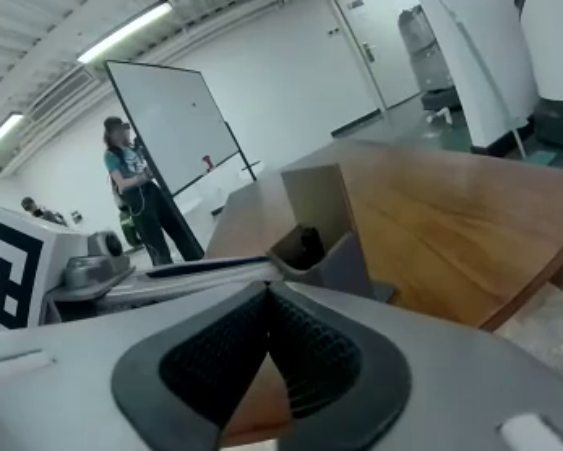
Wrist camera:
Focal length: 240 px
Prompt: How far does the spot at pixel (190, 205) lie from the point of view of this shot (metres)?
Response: 3.08

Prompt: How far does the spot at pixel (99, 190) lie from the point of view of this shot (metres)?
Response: 3.31

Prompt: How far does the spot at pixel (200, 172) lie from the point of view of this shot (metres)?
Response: 1.56

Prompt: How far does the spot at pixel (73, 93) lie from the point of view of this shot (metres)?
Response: 2.24

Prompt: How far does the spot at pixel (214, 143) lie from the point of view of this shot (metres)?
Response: 1.85

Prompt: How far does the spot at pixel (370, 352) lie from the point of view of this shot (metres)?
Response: 0.08

